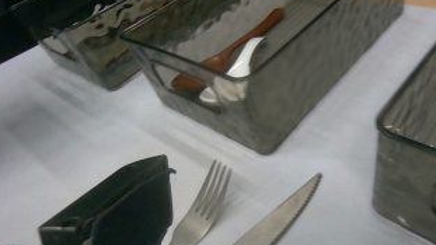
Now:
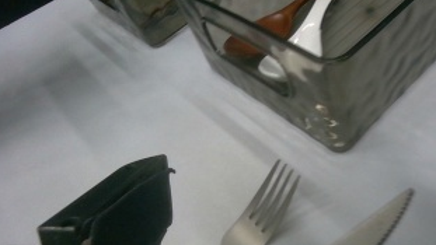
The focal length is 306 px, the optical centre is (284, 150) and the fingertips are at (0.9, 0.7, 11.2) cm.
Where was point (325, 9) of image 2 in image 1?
[253, 50]
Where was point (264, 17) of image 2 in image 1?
[205, 59]
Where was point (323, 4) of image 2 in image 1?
[251, 47]
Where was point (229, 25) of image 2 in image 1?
[173, 64]
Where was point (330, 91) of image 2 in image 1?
[247, 103]
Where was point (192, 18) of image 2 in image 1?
[143, 62]
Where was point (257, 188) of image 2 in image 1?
[200, 188]
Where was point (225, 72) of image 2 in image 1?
[173, 104]
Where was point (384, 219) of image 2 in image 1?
[300, 197]
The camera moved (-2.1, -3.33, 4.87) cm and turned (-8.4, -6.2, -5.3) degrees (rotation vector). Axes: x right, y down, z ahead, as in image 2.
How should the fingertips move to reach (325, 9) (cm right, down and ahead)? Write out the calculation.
Match in image 1: (253, 50)
Lens distortion: small
Corrected for the turn = (253, 50) rotated by (8.4, 6.2, 5.3) degrees = (297, -3)
Disparity in x = 297 − 325 = -28 px
Pixels from centre = 297 − 284 = 13 px
Depth = (focal length × move right − pixels from centre × move ahead) / disparity = (306 × (-2.1) − 13 × 4.87) / (-28) = (-642.6 − 63.31) / (-28) = -705.91 / (-28) = 25.2 cm
Right of the camera ≈ 3.5 cm
Down from the camera ≈ -11.8 cm
Offset = (right, down, depth) − fingertips = (3.5, -11.8, 25.2) − (0.9, 0.7, 11.2) = (2.6, -12.5, 14.0) cm
Between the fingers? no
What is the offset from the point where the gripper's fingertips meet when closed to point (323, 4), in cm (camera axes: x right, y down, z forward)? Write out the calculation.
Match in image 1: (251, 47)
Lens distortion: small
Corrected for the turn = (251, 47) rotated by (8.4, 6.2, 5.3) degrees = (296, -7)
Disparity in x = 296 − 323 = -27 px
Pixels from centre = 296 − 284 = 12 px
Depth = (focal length × move right − pixels from centre × move ahead) / disparity = (306 × (-2.1) − 12 × 4.87) / (-27) = (-642.6 − 58.44) / (-27) = -701.04 / (-27) = 26.0 cm
Right of the camera = (x − centre x) × depth / focal length = (323 − 284) × 26.0 / 306 = 3.3 cm
Down from the camera = (y − centre y) × depth / focal length = (4 − 150) × 26.0 / 306 = -12.4 cm
Offset = (right, down, depth) − fingertips = (3.3, -12.4, 26.0) − (0.9, 0.7, 11.2) = (2.4, -13.1, 14.8) cm
Between the fingers? no
